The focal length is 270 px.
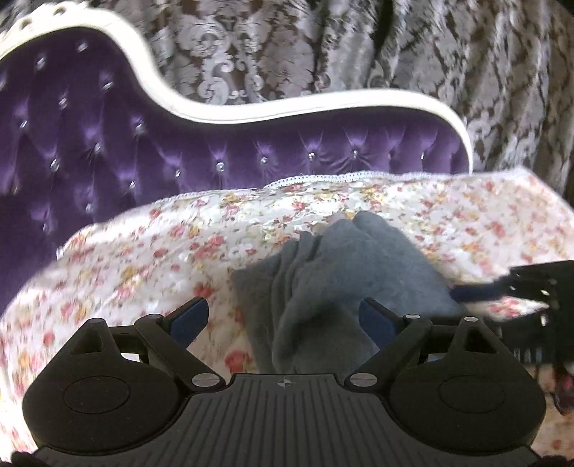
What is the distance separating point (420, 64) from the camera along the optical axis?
47.7 centimetres

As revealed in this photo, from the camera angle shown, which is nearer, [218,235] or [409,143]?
[218,235]

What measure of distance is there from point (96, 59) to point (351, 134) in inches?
21.92

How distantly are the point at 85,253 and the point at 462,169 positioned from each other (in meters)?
0.883

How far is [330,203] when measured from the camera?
445 mm

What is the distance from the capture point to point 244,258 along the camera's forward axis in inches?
13.38

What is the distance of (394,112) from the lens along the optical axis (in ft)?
1.687

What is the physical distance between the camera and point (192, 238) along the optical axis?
382 millimetres

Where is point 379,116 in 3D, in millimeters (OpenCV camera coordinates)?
(208, -270, 513)

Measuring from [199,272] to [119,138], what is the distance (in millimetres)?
338

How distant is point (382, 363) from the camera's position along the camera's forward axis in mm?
67

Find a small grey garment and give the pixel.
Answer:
[344,280]

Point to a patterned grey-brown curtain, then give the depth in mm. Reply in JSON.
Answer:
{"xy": [322, 46], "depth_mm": 438}

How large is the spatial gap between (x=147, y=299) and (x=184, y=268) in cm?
6.5

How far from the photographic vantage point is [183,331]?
108mm

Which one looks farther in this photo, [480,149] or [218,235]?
[480,149]

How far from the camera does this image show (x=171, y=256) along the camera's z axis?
0.344 metres

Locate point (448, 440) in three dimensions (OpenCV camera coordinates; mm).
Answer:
(34, 41, 35)
